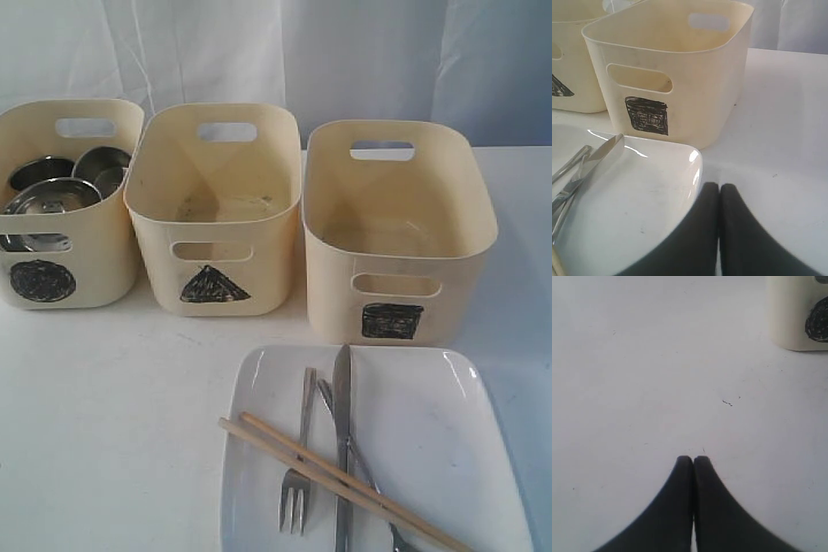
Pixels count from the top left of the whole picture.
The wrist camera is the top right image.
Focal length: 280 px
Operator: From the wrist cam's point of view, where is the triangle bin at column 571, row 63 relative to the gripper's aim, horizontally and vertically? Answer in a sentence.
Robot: Centering the claw on the triangle bin at column 571, row 63 means moving it 19.4 cm to the left and 1.6 cm up.
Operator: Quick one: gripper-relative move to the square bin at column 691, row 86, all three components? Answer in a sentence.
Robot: In the tool frame, the square bin at column 691, row 86 is offset from the fingertips by 2.8 cm to the left, 0.2 cm up and 21.0 cm forward.
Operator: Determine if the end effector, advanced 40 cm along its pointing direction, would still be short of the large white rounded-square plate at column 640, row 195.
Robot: No.
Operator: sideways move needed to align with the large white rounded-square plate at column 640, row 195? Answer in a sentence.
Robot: Lining my fingers up with the large white rounded-square plate at column 640, row 195 takes a sideways move of 8.7 cm to the left.
